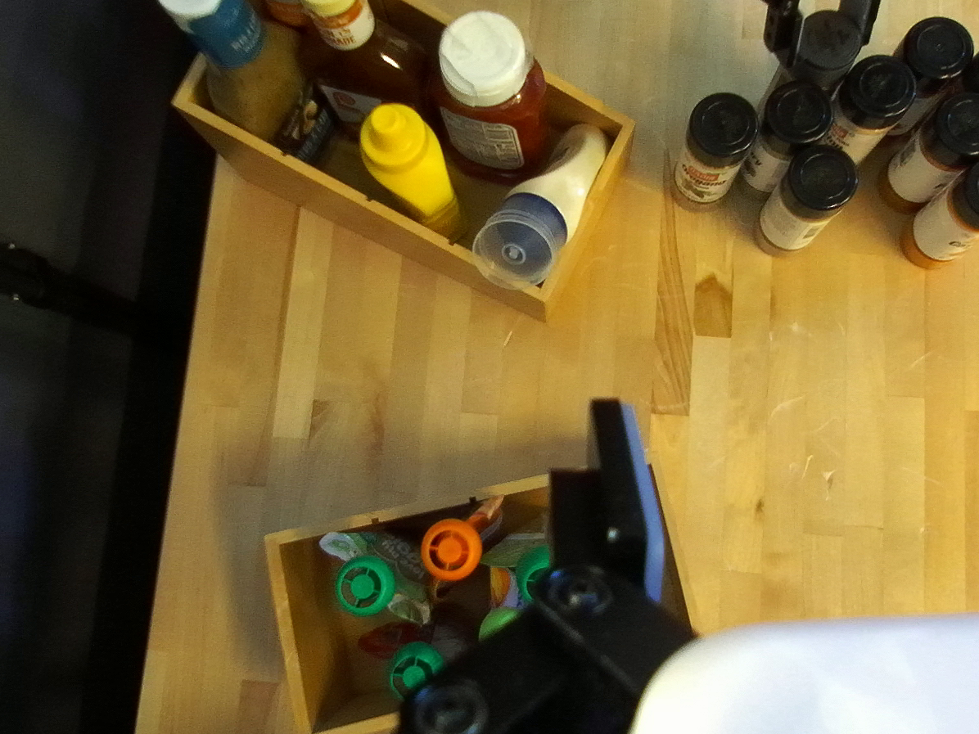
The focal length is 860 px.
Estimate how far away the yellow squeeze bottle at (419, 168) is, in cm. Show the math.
Real size ≈ 4.0 cm
Opposite edges: (392, 191), (441, 152)
Size in the image = √((441 - 392)² + (191 - 152)²) = 63 px
Distance from the camera = focal length · real size / size in the image = 860 · 4.0 / 63 = 54.6 cm
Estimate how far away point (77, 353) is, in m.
0.77
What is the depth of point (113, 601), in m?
0.81
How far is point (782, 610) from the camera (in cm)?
60.5
